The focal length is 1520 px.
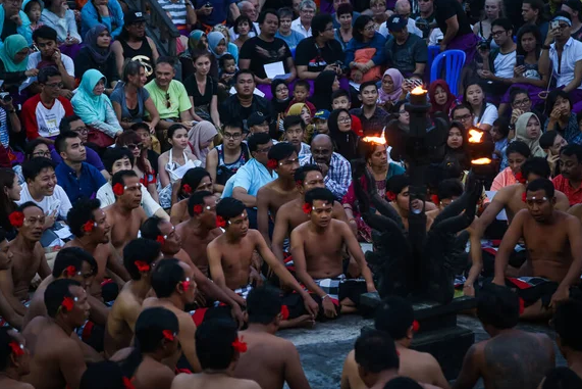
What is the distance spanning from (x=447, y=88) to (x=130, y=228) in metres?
5.92

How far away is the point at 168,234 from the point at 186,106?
6128 millimetres

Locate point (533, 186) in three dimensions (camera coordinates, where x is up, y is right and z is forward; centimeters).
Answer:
(6, 176, 1107)

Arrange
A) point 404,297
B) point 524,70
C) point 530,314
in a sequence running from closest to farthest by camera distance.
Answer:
1. point 404,297
2. point 530,314
3. point 524,70

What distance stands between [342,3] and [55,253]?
8528 millimetres

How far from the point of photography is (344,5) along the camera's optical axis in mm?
19486

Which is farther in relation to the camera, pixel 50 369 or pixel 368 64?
pixel 368 64

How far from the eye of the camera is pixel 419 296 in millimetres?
9279

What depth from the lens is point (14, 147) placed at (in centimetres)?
1503

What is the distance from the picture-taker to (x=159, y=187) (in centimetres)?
1496

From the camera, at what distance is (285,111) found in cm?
1731

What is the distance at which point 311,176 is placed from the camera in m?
12.1

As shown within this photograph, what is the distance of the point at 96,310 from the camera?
997 cm

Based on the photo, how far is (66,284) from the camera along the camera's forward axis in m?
8.50

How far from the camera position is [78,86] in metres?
15.9

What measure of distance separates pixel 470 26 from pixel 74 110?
5.95 metres

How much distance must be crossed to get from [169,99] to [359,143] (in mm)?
7083

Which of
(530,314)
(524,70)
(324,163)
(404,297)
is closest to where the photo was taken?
(404,297)

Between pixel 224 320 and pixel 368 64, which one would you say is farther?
pixel 368 64

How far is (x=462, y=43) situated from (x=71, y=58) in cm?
491

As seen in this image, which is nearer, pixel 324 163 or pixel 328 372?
pixel 328 372

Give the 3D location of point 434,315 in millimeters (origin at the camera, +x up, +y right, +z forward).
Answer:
(-727, 862, 9127)

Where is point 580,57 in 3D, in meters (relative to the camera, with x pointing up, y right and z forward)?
(1.55, 3.28, 17.27)
